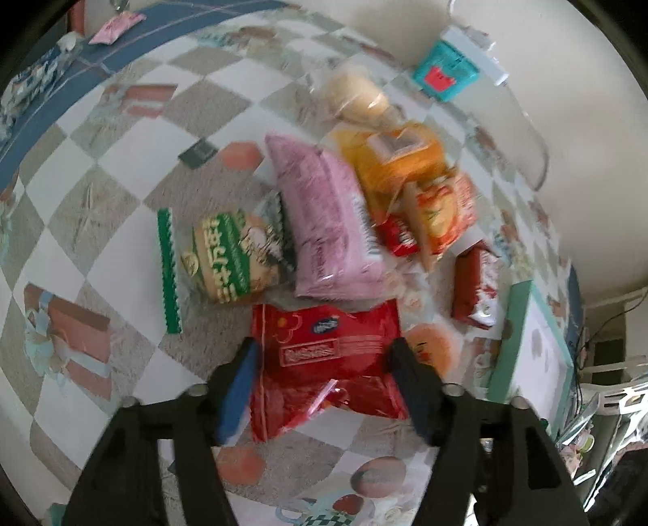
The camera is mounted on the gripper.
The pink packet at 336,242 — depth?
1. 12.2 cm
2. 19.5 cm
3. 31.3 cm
1. 12.2 cm
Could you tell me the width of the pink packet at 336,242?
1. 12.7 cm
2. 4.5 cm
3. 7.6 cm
2. 4.5 cm
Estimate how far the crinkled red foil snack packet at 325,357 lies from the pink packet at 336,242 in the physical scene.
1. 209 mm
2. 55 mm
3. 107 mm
2. 55 mm
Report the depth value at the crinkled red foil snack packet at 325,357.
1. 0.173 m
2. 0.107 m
2. 0.107 m
